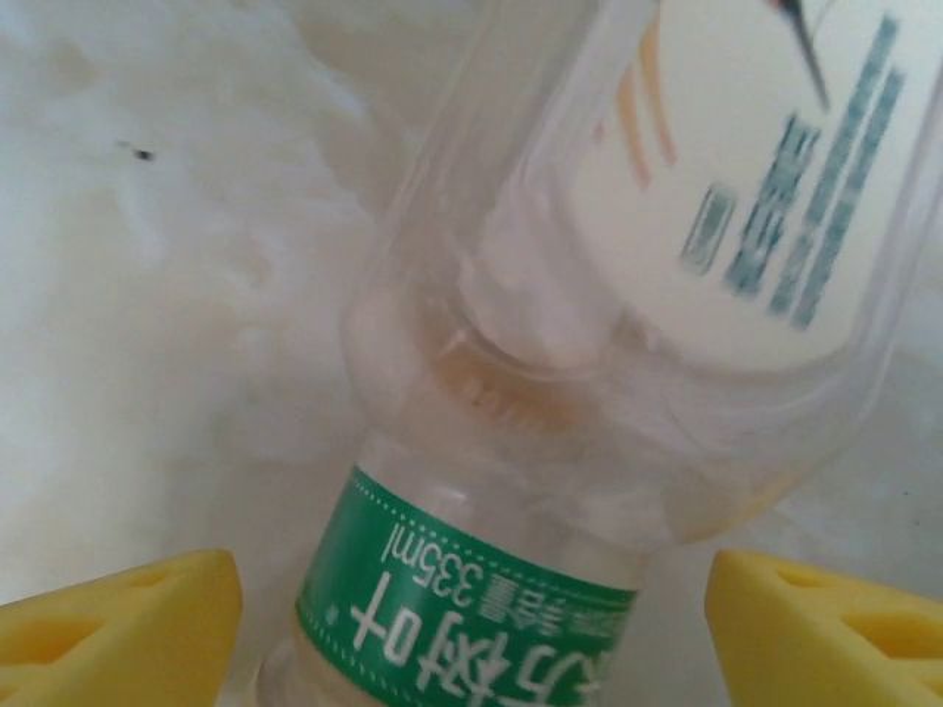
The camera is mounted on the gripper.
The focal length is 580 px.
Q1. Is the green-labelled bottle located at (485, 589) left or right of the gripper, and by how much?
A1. right: 1 millimeter

